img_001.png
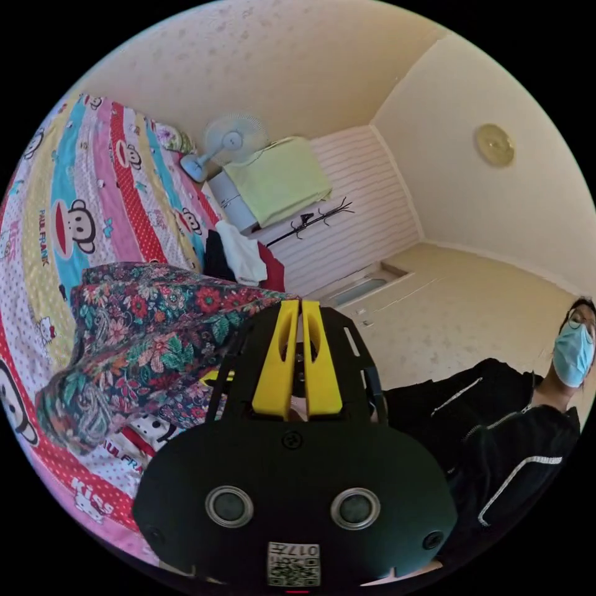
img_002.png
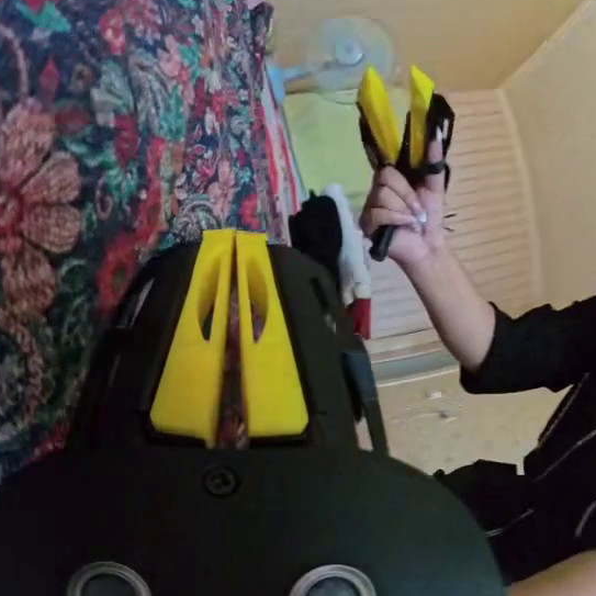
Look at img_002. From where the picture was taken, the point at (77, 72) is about 9.8 cm away.
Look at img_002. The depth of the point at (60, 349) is 11.4 cm.
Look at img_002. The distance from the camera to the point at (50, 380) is 10.9 cm.
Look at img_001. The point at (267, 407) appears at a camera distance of 6.0 cm.
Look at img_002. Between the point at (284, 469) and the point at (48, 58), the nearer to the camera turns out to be the point at (284, 469).
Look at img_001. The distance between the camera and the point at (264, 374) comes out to 7.1 cm.
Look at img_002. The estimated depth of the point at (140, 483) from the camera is 4.7 cm.
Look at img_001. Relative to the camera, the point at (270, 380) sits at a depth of 6.9 cm.
